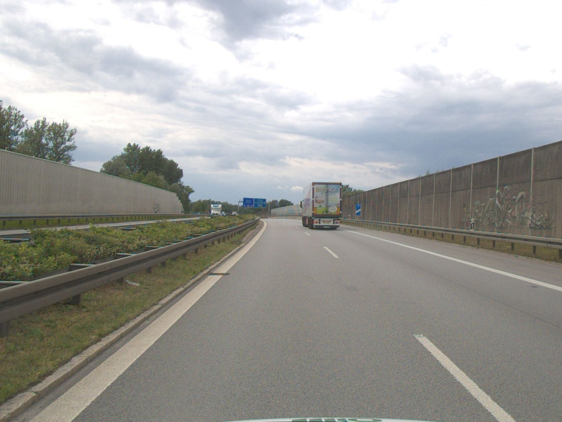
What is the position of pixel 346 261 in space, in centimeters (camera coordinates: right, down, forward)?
(206, 152, 1781)

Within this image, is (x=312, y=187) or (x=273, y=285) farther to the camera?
(x=312, y=187)

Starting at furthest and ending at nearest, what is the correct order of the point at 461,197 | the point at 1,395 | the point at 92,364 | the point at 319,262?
1. the point at 461,197
2. the point at 319,262
3. the point at 92,364
4. the point at 1,395

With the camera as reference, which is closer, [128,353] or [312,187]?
[128,353]

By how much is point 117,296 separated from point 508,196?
22650mm

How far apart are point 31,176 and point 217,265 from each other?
28.4m

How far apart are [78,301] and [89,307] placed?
7.1 inches

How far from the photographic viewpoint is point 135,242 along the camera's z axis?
11.8 metres

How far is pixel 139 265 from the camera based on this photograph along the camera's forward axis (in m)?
9.74

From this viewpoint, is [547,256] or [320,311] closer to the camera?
[320,311]

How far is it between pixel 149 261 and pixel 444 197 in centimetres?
3046

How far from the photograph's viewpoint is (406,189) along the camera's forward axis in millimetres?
49358

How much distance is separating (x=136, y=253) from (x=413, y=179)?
38560 millimetres

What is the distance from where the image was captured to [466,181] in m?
33.3

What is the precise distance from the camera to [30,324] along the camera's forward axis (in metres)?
6.63

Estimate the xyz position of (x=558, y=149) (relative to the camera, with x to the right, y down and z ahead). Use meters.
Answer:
(11.07, -2.33, 22.16)

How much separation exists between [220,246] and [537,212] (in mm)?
13494

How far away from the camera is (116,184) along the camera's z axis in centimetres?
6159

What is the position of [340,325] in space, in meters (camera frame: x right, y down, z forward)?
(0.81, 1.49, 7.73)

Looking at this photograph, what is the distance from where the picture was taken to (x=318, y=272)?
1459 cm

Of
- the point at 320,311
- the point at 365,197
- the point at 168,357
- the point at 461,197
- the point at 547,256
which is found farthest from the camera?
the point at 365,197

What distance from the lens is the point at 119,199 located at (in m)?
63.1

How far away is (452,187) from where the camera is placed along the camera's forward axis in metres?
36.1
